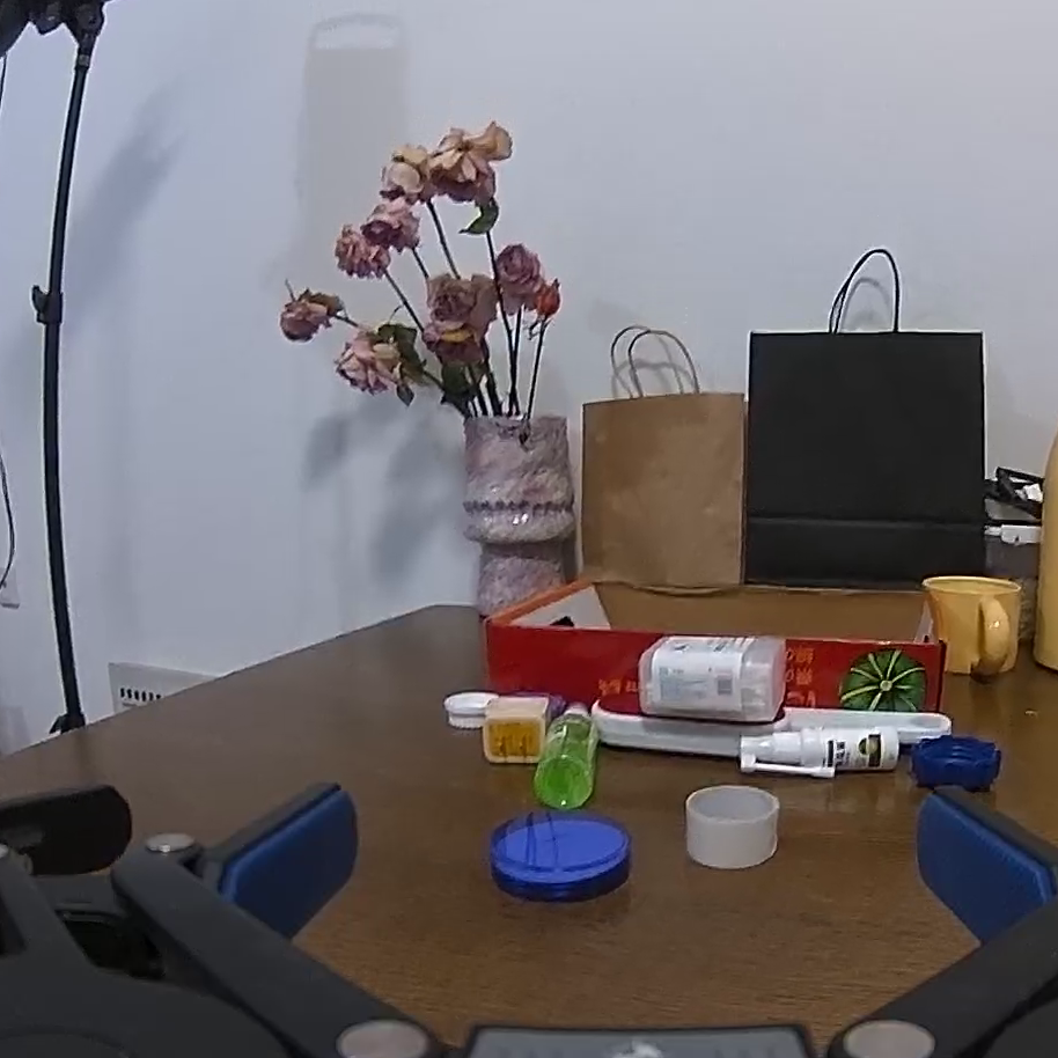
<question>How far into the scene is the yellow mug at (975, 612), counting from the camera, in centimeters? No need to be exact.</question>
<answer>~72 centimeters.</answer>
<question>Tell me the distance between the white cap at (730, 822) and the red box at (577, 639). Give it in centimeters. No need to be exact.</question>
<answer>~24 centimeters.</answer>
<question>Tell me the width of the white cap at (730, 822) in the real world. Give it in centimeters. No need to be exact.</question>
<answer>~4 centimeters.</answer>
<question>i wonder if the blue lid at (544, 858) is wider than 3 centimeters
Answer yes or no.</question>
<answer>Yes.</answer>
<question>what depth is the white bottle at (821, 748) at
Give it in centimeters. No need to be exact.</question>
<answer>~50 centimeters.</answer>
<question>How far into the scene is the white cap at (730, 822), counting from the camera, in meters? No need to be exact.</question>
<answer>~0.39 meters.</answer>
